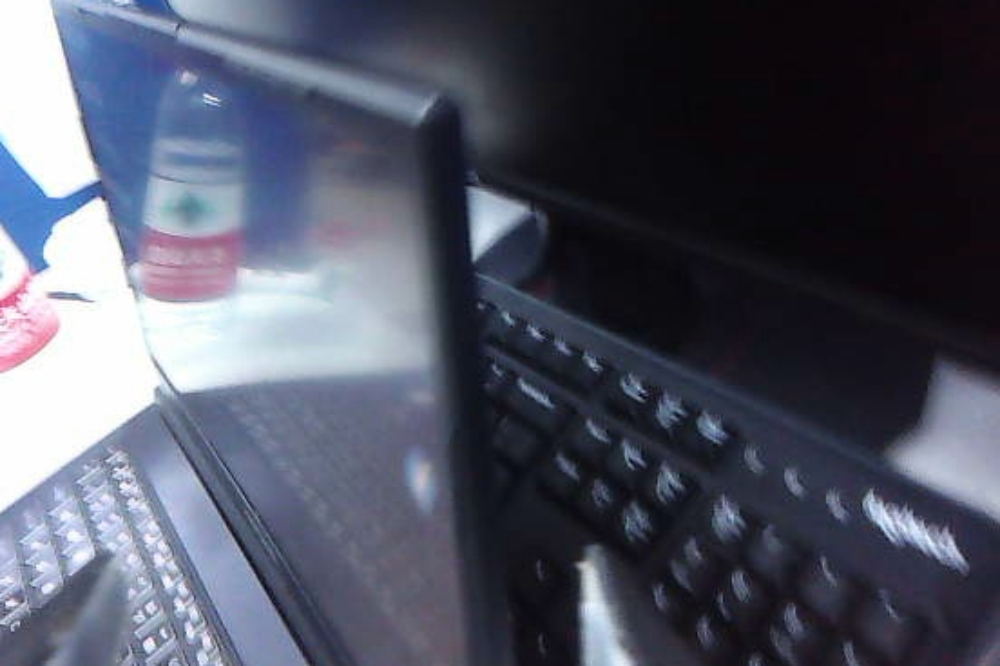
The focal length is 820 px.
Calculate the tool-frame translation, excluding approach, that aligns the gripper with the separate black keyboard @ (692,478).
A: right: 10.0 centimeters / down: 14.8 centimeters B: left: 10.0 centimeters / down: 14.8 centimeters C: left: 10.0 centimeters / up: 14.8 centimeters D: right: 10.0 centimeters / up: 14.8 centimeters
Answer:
A
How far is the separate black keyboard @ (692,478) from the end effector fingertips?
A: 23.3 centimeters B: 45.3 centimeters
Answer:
A
